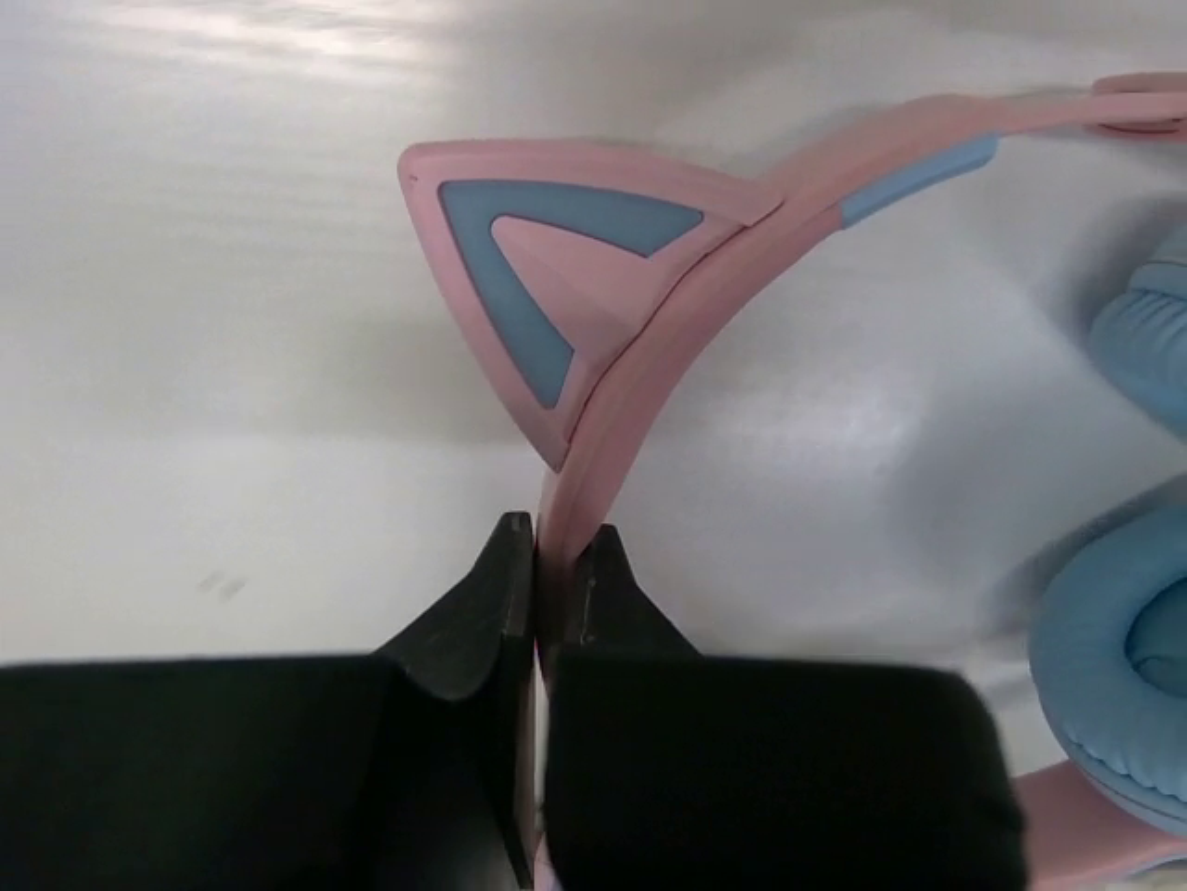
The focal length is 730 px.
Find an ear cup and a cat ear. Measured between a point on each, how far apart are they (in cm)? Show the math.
Ear cup: pixel (1110, 626), depth ≈ 17.0 cm
Cat ear: pixel (559, 242), depth ≈ 10.5 cm
Offset across the image ≈ 14.5 cm
Depth offset = 17.0 − 10.5 = 6.5 cm
Distance = √(offset across the image² + depth offset²) = √(14.5² + 6.5²) = 15.9 cm
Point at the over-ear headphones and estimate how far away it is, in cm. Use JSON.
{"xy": [590, 264], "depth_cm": 10.6}
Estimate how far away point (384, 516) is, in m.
0.171
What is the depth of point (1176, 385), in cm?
13.1
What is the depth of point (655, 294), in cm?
10.7
